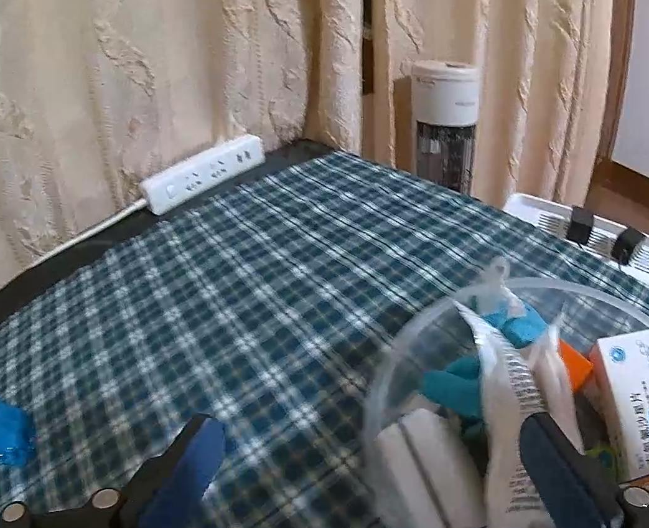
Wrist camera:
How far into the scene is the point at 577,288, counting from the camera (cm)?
23.2 centimeters

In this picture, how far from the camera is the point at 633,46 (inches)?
56.2 inches

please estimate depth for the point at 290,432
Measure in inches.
8.4 inches

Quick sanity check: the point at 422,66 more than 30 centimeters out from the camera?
yes

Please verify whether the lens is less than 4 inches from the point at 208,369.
no

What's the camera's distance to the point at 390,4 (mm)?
548 millimeters

